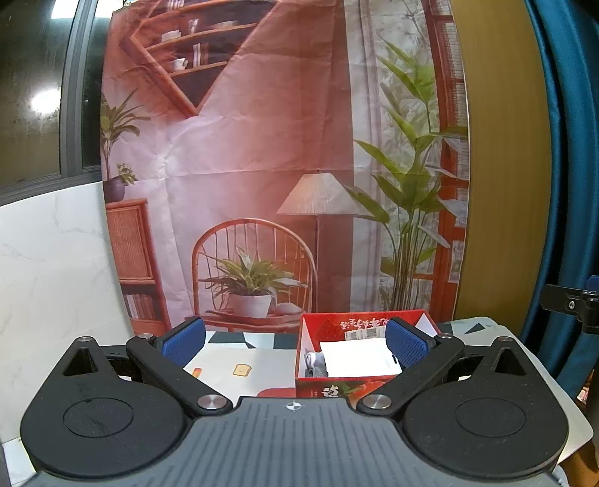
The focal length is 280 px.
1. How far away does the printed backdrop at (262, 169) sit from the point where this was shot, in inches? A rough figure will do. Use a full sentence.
Along the camera's viewing axis, the printed backdrop at (262, 169) is 31 inches out.
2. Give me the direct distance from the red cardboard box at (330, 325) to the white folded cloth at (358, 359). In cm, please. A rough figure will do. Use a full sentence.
The vector from the red cardboard box at (330, 325) to the white folded cloth at (358, 359) has a length of 16 centimetres.
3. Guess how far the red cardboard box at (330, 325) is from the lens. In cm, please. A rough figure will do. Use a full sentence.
The red cardboard box at (330, 325) is at a depth of 66 centimetres.
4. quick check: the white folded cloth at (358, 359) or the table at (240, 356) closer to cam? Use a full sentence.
In this photo, of the white folded cloth at (358, 359) and the table at (240, 356), the one closer to the camera is the white folded cloth.
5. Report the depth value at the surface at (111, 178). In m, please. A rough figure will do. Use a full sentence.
The distance from the camera to the surface at (111, 178) is 0.82 metres.
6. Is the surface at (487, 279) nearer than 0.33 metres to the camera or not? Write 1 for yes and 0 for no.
0
